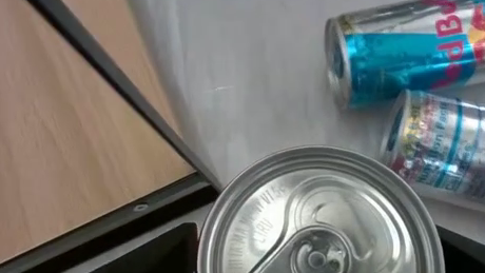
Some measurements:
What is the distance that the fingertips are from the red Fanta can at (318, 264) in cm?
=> It's 3.4 cm.
